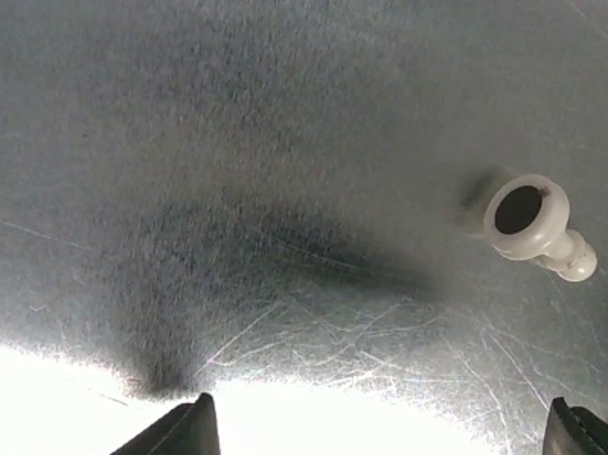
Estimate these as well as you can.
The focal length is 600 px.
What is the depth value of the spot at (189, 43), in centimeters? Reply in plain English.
The distance from the camera to the spot at (189, 43) is 9.8 cm.
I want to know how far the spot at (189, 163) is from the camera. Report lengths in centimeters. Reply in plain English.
From the lens, the spot at (189, 163) is about 10.2 cm away.
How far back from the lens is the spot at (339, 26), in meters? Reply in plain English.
The camera sees the spot at (339, 26) at a depth of 0.101 m.
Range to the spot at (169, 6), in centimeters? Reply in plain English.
The camera sees the spot at (169, 6) at a depth of 9.6 cm.
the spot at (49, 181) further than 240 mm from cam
no
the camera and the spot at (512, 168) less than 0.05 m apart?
no
